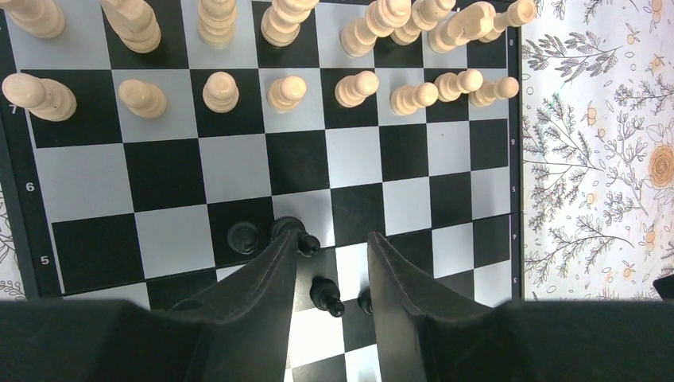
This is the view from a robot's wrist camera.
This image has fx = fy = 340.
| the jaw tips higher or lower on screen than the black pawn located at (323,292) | Higher |
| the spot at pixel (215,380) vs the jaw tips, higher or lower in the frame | Lower |
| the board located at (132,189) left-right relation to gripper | Left |
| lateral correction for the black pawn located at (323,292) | 6 millimeters left |
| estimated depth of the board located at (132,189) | 154 millimeters |
